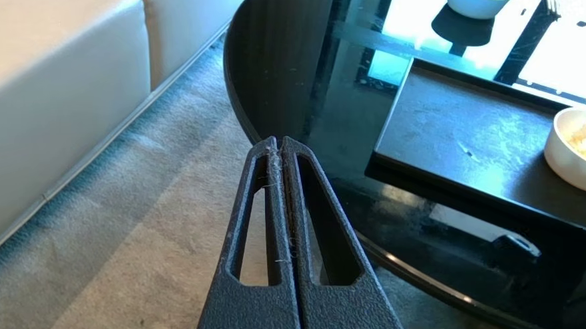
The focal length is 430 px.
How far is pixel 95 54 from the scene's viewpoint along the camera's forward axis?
0.799 m

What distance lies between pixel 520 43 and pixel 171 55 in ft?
2.487

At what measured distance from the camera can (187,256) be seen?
918 millimetres

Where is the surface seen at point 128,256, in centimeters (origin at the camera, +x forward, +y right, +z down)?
(89.5, -35.2, 19.9)

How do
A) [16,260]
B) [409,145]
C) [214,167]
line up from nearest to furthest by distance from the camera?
[409,145] < [16,260] < [214,167]

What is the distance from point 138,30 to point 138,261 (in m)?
0.496

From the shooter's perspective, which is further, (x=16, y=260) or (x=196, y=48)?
(x=196, y=48)

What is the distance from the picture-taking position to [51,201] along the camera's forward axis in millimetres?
963

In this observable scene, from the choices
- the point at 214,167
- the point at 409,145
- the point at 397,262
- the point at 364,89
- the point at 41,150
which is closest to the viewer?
the point at 397,262

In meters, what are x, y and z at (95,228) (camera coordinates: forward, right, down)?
(0.930, -0.443, 0.146)

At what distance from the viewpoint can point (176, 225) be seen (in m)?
0.970

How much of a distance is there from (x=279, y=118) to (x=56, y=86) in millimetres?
421

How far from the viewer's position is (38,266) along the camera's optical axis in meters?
0.845

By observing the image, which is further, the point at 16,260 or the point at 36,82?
the point at 16,260

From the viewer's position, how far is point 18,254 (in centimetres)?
85.6

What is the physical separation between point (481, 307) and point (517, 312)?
3.5cm

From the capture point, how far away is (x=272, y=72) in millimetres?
664

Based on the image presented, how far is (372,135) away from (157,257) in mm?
557

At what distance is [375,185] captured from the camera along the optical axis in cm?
53.2

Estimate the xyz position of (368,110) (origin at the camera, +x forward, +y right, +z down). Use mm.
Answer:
(633, 104, -74)

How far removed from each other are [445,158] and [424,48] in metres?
0.282

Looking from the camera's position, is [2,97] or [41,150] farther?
[41,150]

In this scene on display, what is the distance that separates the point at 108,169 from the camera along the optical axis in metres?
1.059
